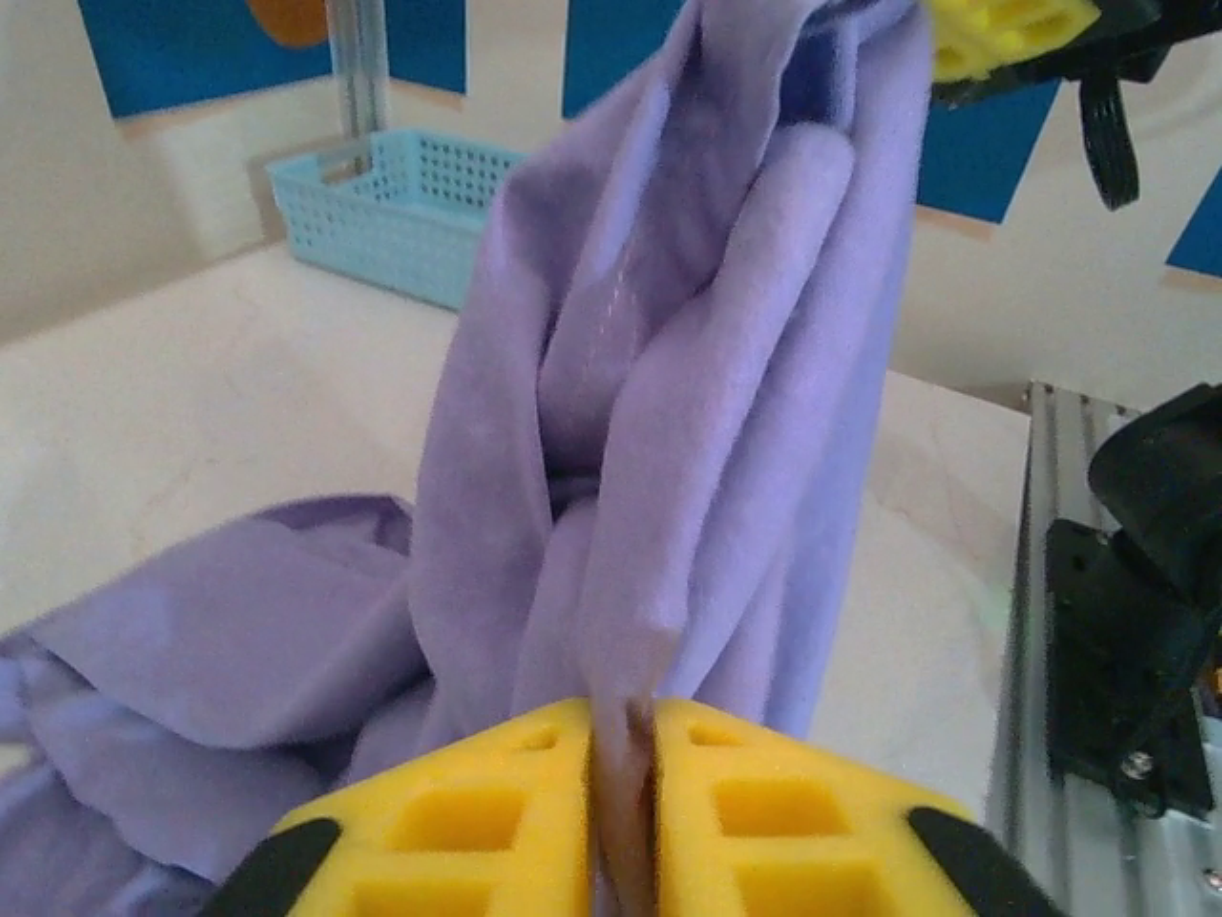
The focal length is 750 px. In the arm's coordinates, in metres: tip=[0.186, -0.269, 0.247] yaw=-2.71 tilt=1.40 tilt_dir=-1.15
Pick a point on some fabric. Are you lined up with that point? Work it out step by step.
Fabric: at (631, 526)
Spot straight below the gripper: (624, 737)
Gap right in the image ≈ 0.000 m
Gap up in the image ≈ 0.013 m
Image right, in the arm's axes = (cos(yaw), sin(yaw)) = (cos(-2.71), sin(-2.71)) = (-0.908, -0.418)
Image up, in the arm's axes = (-sin(yaw), cos(yaw)) = (0.418, -0.908)
Move = gap right × image right + gap up × image up = 0.000 × (-0.908, -0.418) + 0.013 × (0.418, -0.908) = (0.005, -0.012) m
Goal = tip + move = (0.186, -0.269) + (0.005, -0.012) = (0.191, -0.281) m
Length of the move = √(0.005² + (-0.012)²) = 0.013 m
Lined up (within 0.02 m)? 0.013 < 0.02, so yes
